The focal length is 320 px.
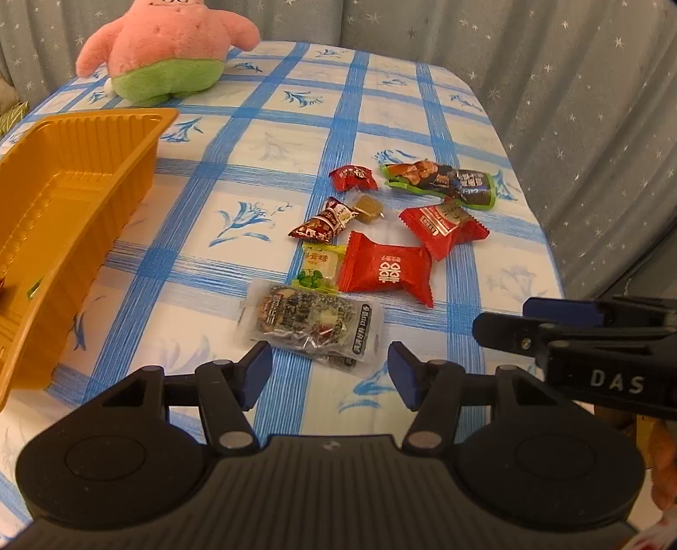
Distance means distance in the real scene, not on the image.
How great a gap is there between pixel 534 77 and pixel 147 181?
0.783m

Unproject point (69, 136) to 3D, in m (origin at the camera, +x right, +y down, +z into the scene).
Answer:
(-0.280, -0.144, 0.225)

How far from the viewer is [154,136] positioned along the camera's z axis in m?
0.201

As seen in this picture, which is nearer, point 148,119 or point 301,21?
point 148,119

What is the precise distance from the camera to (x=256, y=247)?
0.760 ft

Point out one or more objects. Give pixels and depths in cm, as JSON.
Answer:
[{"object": "orange tray", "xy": [80, 169], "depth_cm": 25.1}, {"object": "long green-edged packet", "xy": [443, 184], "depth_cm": 27.3}, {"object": "pink star plush", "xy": [167, 48], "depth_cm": 25.6}, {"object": "blue-checked tablecloth", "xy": [262, 169], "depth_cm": 27.8}, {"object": "big red pouch", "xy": [385, 268], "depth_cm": 20.8}]

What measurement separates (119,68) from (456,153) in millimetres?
415

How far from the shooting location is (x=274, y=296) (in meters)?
0.189

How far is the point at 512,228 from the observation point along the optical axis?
27.7 cm

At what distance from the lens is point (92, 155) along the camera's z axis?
24.2cm

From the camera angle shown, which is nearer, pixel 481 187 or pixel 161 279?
pixel 161 279

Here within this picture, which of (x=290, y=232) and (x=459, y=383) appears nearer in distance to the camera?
(x=459, y=383)

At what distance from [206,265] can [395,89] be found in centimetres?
38.0

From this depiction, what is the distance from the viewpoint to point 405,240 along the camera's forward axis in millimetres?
253

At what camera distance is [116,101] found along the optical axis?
1.116 ft

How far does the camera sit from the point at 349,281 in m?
0.216

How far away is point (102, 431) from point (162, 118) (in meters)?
0.250

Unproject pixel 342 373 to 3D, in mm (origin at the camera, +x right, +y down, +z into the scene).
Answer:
(3, 59, 188)
